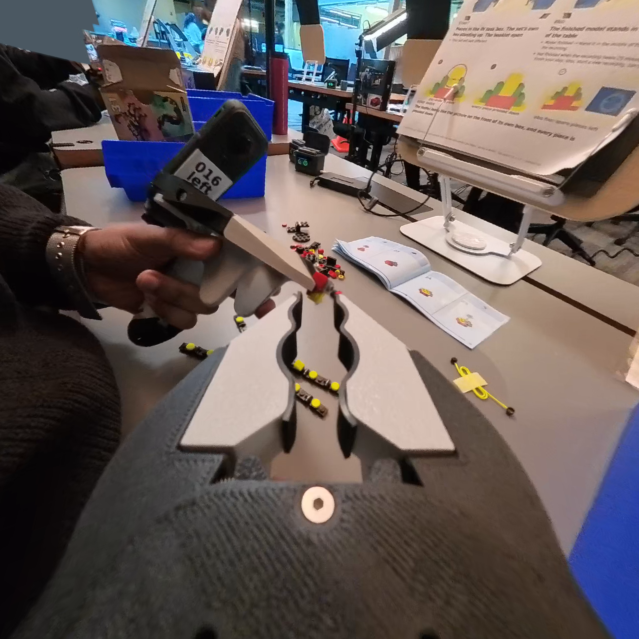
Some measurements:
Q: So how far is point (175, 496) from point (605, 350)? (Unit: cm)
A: Estimated: 47.7 cm.
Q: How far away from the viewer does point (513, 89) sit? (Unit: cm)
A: Around 34.9 cm.
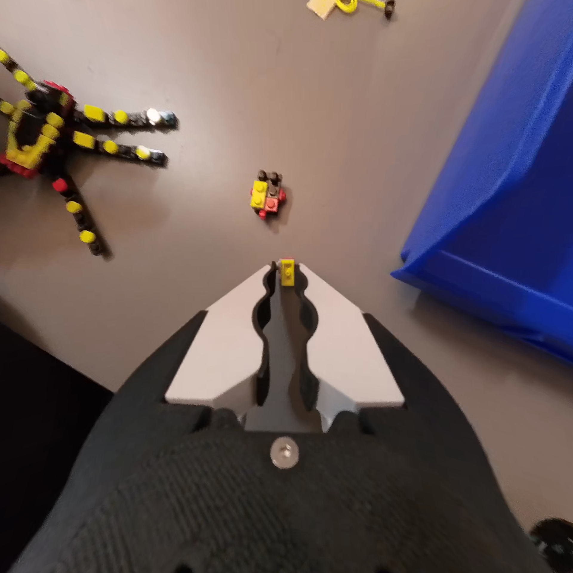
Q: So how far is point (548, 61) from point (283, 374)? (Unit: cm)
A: Estimated: 16.8 cm.
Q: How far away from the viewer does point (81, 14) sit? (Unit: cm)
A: Around 17.7 cm.
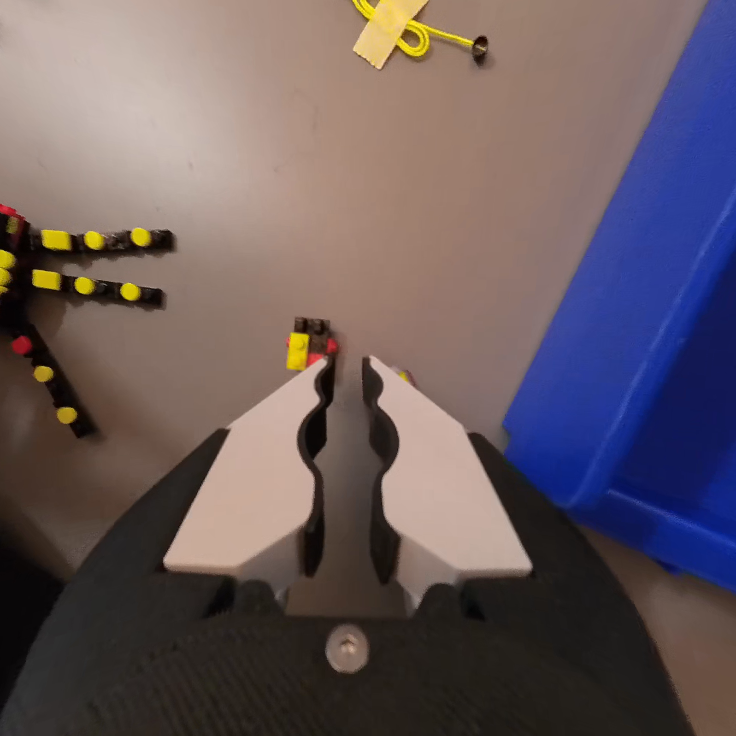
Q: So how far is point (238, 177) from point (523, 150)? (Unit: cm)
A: Estimated: 12.7 cm.
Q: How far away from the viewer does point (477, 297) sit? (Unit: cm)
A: Around 17.1 cm.
